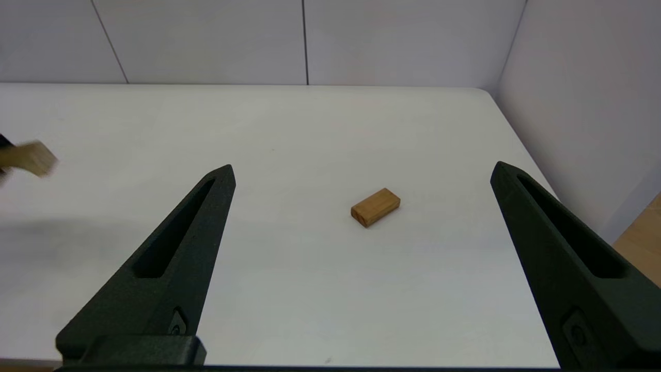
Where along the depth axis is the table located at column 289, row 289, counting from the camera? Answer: 0.361 m.
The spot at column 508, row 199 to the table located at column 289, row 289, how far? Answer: 0.289 m.
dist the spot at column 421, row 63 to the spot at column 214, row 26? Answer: 0.428 m.
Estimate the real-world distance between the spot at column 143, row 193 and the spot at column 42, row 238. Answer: 0.125 m.
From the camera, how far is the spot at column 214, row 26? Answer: 0.661 m.
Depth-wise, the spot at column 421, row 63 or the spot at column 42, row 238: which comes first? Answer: The spot at column 42, row 238.
